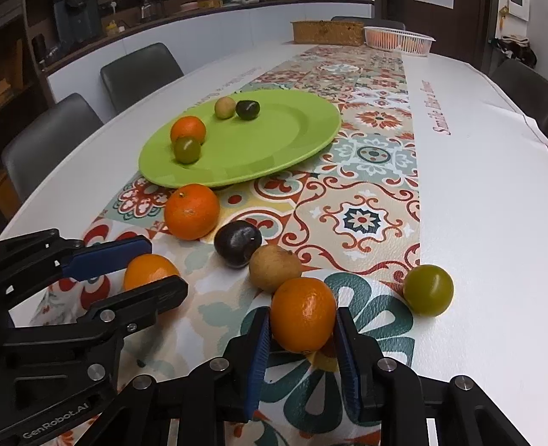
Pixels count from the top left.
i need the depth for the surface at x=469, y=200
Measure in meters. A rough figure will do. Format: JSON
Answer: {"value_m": 0.18}
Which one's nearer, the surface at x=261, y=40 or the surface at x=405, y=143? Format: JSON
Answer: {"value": "surface at x=405, y=143"}
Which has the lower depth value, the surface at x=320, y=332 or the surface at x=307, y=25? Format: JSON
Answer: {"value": "surface at x=320, y=332"}
